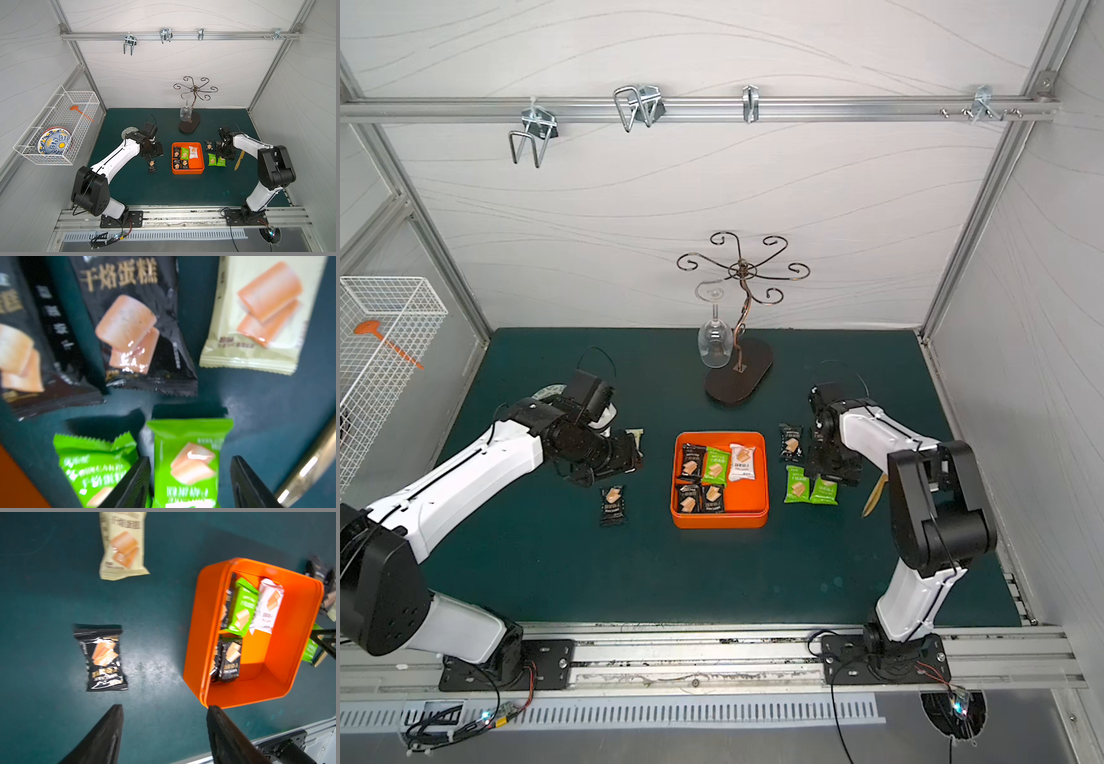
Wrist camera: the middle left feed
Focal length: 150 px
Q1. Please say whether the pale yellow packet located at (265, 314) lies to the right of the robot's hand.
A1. yes

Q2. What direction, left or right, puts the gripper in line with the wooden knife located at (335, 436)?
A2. right

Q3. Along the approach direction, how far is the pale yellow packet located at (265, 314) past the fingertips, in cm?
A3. 1.4 cm

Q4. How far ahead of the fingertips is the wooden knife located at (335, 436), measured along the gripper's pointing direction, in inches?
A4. 0.6 in

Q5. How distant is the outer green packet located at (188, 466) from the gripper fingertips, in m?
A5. 0.003 m

